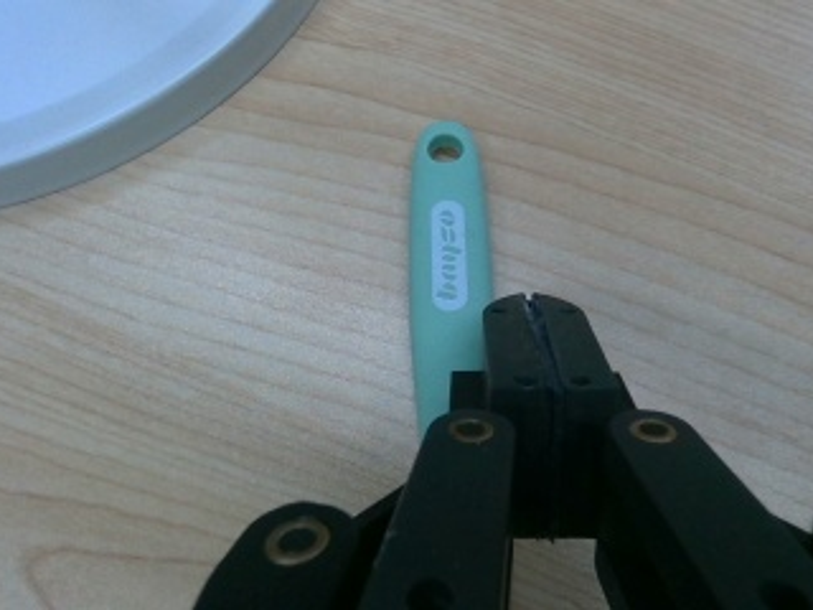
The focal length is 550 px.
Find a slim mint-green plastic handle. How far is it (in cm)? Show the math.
Location: (450, 235)
Edge pixels: (412, 278), (491, 278)
Span in the image = 491 − 412 = 79 px
True span ≈ 1.6 cm
Depth = focal length × true span ÷ span in the image = 550 × 1.6 ÷ 79 = 11.1 cm
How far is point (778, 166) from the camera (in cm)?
13.3
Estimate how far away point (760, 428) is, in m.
0.11
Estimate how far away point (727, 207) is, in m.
0.13
